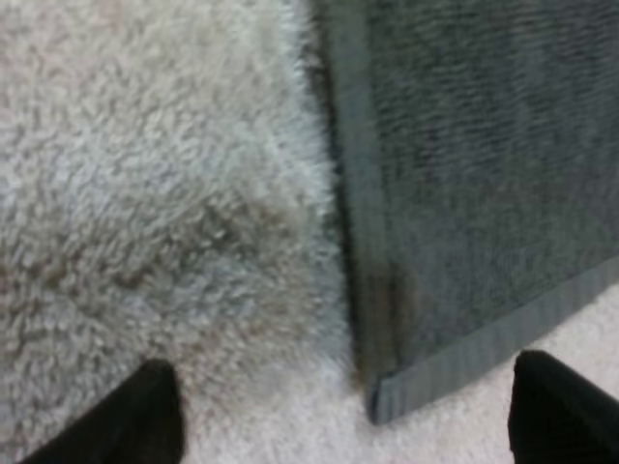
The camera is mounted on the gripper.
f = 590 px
Tell me the distance from the viewpoint to the spot at column 230, row 184.
Answer:
10.9cm.
How far apart, point to point, are the spot at column 230, row 184 and the spot at column 1, row 127?
Answer:
3.8cm.
the depth at the spot at column 1, row 127?
Answer:
8.6cm.
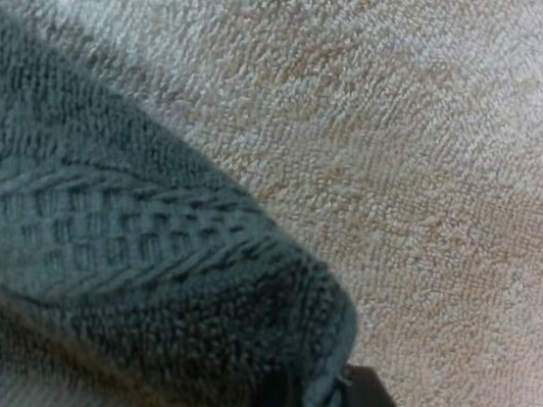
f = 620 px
Tell me the distance from the viewpoint to the spot at column 204, row 125.
Answer:
14.8cm.
How far apart, point to point, are the spot at column 180, row 1 and the spot at column 389, row 120?
Answer:
5.7cm.
the depth at the spot at column 533, row 271?
Answer:
17.1cm.
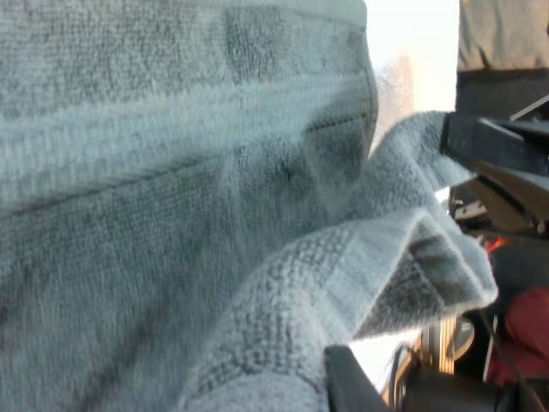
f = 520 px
Tell me the distance from the viewpoint to the spot at column 414, row 396.
Answer:
47.4cm.
How far apart, point to point, are the spot at column 407, row 31 and the spot at column 413, row 88?
Answer:
4.8cm.
the depth at the spot at column 371, row 17?
Answer:
32.2cm.
